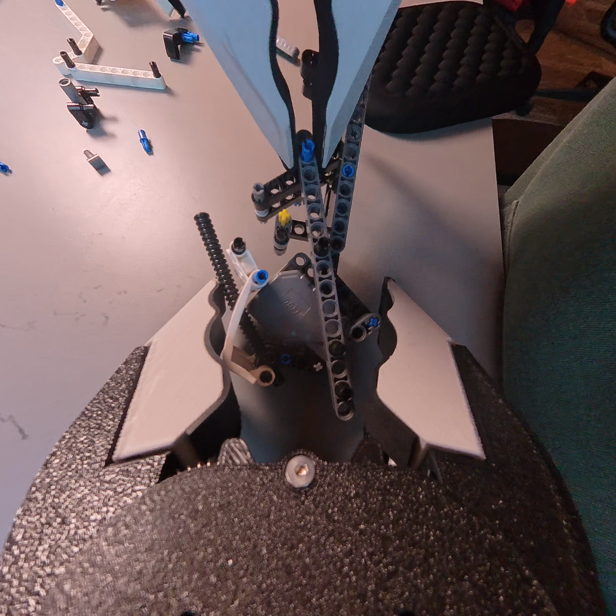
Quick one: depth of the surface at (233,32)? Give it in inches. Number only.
2.7
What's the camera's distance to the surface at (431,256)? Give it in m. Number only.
0.181
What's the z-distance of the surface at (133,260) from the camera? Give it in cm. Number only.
16.4
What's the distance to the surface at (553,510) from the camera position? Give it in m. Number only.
0.050
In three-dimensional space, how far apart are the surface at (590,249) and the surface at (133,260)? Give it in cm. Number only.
23.6
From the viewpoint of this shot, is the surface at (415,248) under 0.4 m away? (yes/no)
yes
